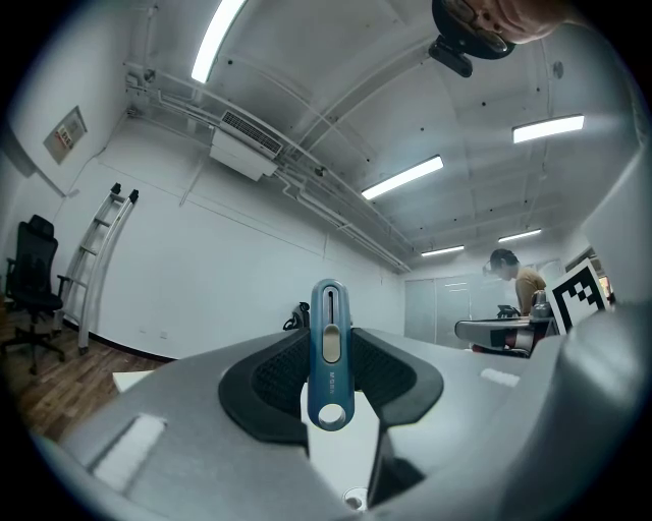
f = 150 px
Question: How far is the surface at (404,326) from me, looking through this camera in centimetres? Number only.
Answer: 267

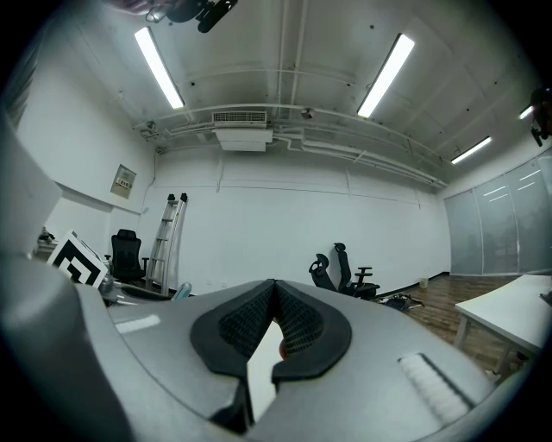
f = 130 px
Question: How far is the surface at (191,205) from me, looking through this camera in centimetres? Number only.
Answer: 135

